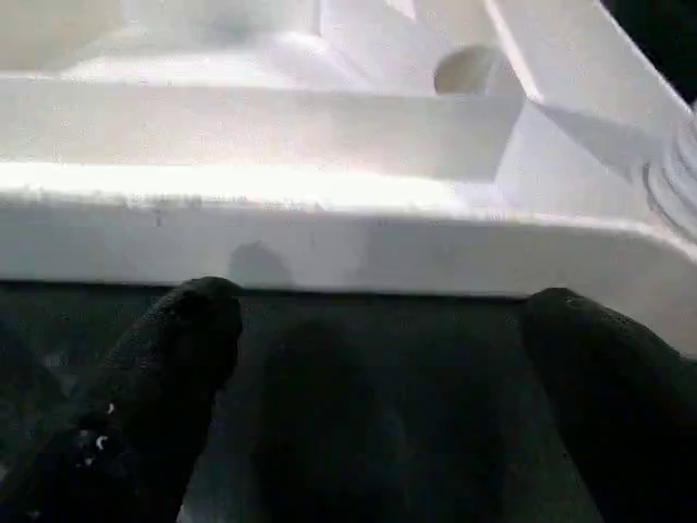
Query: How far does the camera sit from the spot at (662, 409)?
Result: about 6.4 centimeters
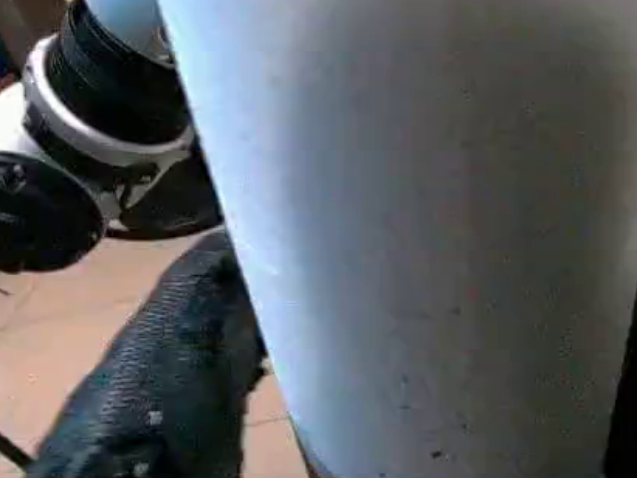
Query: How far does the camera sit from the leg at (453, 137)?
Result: about 4.4 centimeters
